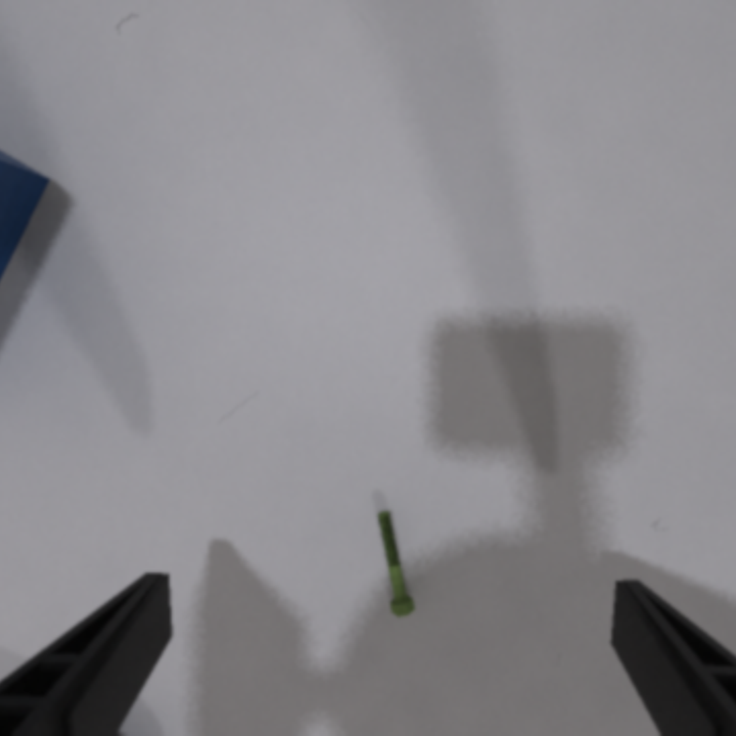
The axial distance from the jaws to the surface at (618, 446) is 1in.
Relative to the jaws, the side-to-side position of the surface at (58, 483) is 3in left.
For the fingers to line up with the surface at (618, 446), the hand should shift 2in right.
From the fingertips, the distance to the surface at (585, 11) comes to 5in.
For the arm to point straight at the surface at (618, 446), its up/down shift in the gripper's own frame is 1in up.
